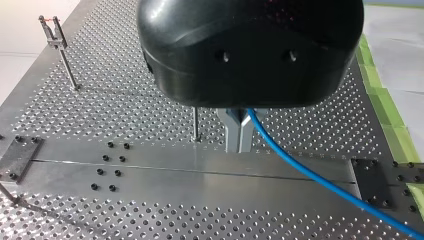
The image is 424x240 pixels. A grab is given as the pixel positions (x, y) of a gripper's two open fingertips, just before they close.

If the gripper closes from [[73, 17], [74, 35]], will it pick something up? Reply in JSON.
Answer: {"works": false, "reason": "misses"}

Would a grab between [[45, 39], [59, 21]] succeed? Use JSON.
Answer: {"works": true}

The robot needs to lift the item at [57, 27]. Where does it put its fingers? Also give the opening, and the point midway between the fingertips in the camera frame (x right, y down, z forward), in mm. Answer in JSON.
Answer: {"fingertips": [[38, 27], [68, 32]], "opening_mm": 60, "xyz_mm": [-300, -180, 568]}

